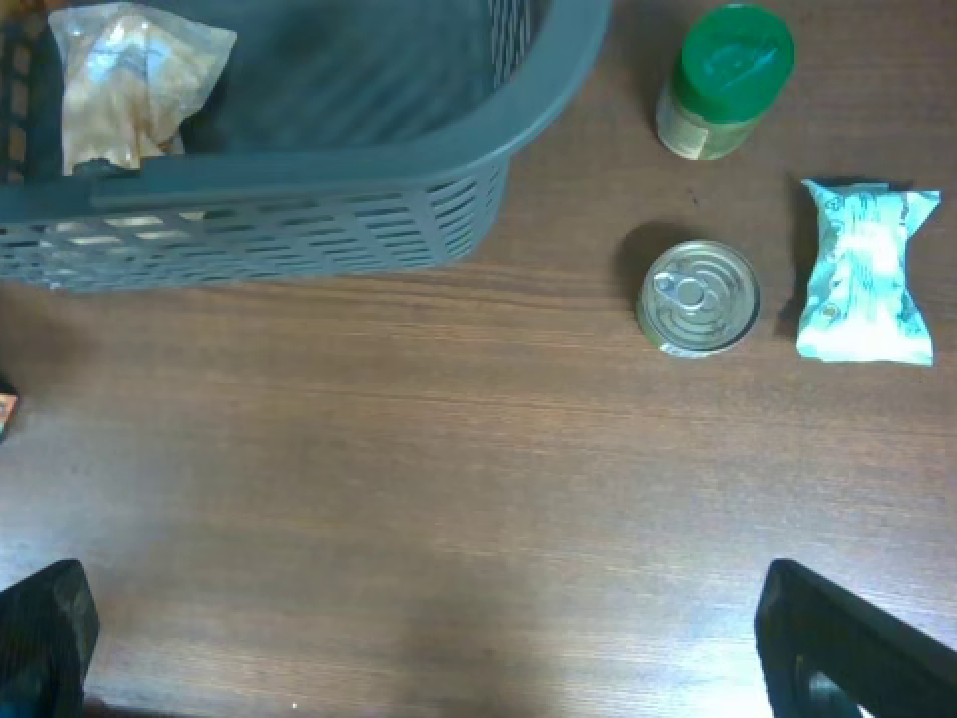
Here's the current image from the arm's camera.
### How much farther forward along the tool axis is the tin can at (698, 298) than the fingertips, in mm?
about 336 millimeters

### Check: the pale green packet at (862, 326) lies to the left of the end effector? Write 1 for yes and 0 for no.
0

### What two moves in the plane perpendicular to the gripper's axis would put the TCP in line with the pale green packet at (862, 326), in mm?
right 278 millimeters, then down 83 millimeters

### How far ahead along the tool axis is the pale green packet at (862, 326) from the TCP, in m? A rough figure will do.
about 0.32 meters

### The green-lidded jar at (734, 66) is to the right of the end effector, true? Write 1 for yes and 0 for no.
1

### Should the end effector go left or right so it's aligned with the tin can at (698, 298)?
right

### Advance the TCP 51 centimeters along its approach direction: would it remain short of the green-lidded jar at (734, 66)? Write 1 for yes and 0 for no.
0

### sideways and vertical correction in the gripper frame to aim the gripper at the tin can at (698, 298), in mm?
right 177 millimeters, then down 71 millimeters

